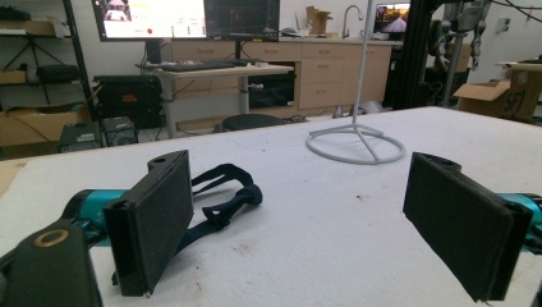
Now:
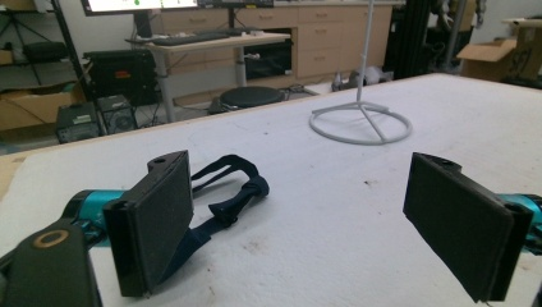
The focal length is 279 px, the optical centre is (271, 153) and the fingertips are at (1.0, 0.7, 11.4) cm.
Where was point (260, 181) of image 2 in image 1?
[254, 188]
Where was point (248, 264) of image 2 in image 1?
[237, 264]
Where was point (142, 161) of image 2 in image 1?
[142, 166]
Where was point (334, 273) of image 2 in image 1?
[321, 275]
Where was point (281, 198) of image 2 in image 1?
[274, 207]
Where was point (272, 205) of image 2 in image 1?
[265, 213]
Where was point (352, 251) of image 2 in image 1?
[340, 257]
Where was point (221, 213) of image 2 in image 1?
[214, 216]
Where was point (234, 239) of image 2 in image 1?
[225, 241]
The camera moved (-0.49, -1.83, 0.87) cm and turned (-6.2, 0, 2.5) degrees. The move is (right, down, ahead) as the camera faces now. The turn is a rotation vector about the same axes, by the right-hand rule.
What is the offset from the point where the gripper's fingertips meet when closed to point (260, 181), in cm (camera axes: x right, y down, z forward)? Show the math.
Same point in image 1: (254, 188)
Lens distortion: small
With the camera's turn undone = (254, 188) rotated by (6.2, 0, -2.5) degrees = (255, 158)
Shift in y = 158 - 181 = -23 px
Pixels from centre = 158 - 153 = 5 px
Depth = (focal length * move down - pixels from centre * move ahead) / shift = (279 * (-1.83) - 5 * 0.87) / (-23) = (-510.57 - 4.35) / (-23) = -514.92 / (-23) = 22.4 cm
Right of the camera = (x - centre x) * depth / focal length = (260 - 271) * 22.4 / 279 = -0.9 cm
Down from the camera = (y - centre y) * depth / focal length = (181 - 153) * 22.4 / 279 = 2.2 cm
Offset = (right, down, depth) - fingertips = (-0.9, 2.2, 22.4) - (1.0, 0.7, 11.4) = (-1.9, 1.5, 11.0) cm
Between the fingers? no
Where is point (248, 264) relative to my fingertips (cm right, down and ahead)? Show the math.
Same point in image 1: (237, 264)
Lens distortion: small
With the camera's turn undone = (237, 264) rotated by (6.2, 0, -2.5) degrees = (242, 232)
Shift in y = 232 - 264 = -32 px
Pixels from centre = 232 - 153 = 79 px
Depth = (focal length * move down - pixels from centre * move ahead) / shift = (279 * (-1.83) - 79 * 0.87) / (-32) = (-510.57 - 68.73) / (-32) = -579.3 / (-32) = 18.1 cm
Right of the camera = (x - centre x) * depth / focal length = (248 - 271) * 18.1 / 279 = -1.5 cm
Down from the camera = (y - centre y) * depth / focal length = (264 - 153) * 18.1 / 279 = 7.2 cm
Offset = (right, down, depth) - fingertips = (-1.5, 7.2, 18.1) - (1.0, 0.7, 11.4) = (-2.5, 6.5, 6.7) cm
Between the fingers? no
